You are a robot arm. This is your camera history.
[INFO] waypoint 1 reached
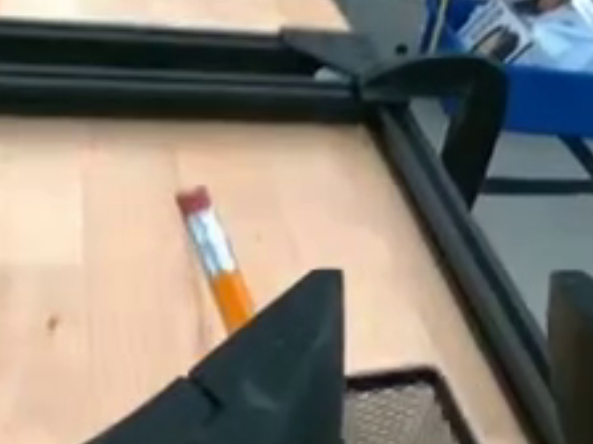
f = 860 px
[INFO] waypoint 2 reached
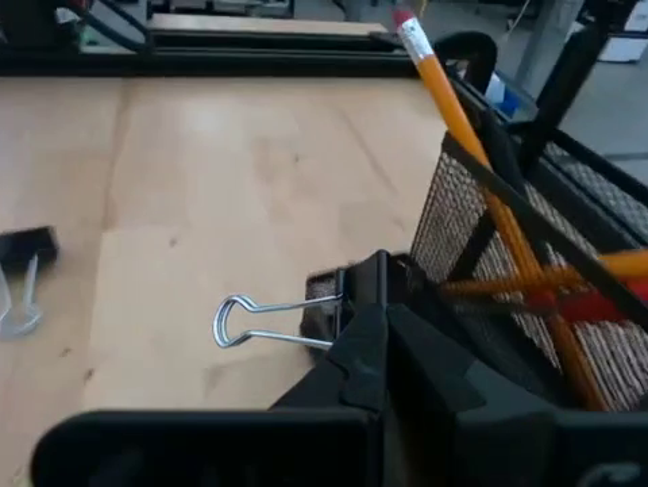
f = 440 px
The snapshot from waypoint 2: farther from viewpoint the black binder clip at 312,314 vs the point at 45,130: The point at 45,130
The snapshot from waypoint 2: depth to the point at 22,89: 356 millimeters
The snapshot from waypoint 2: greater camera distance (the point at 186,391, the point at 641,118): The point at 641,118
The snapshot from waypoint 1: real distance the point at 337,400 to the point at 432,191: 347 millimeters
